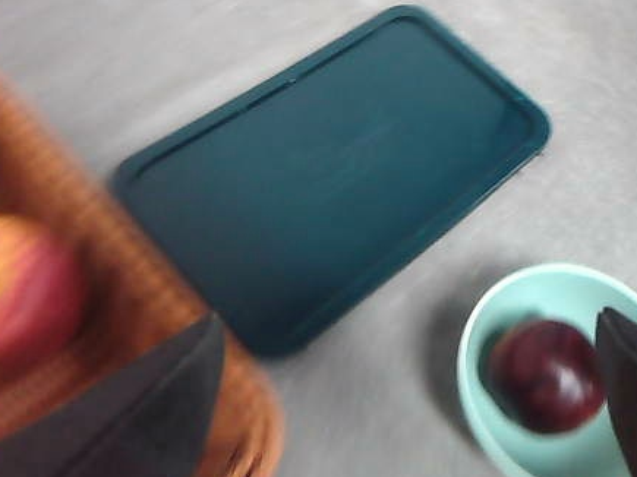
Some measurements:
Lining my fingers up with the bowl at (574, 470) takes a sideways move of 3 in to the right.
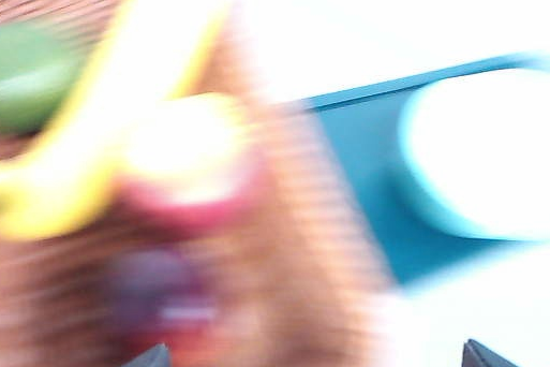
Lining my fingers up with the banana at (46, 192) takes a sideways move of 5 in to the left.
